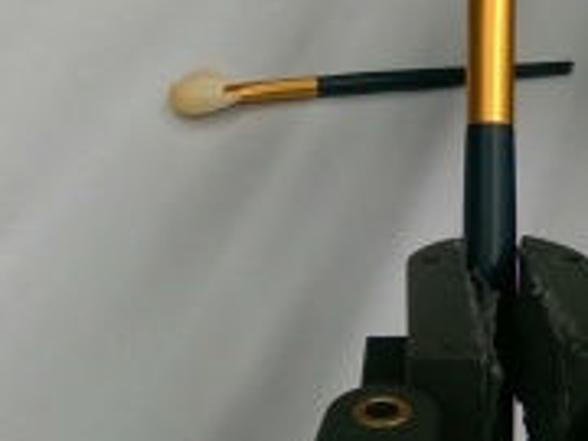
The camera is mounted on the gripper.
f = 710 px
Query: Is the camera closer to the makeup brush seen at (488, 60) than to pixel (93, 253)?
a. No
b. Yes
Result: b. Yes
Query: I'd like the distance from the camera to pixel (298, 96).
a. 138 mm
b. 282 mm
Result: b. 282 mm
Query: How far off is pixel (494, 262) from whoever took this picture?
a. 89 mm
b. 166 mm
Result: a. 89 mm
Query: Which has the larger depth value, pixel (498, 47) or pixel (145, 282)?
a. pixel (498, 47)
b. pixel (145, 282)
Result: b. pixel (145, 282)
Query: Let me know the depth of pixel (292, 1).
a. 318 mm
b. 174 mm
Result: a. 318 mm
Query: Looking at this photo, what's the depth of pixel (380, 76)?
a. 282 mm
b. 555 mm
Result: a. 282 mm
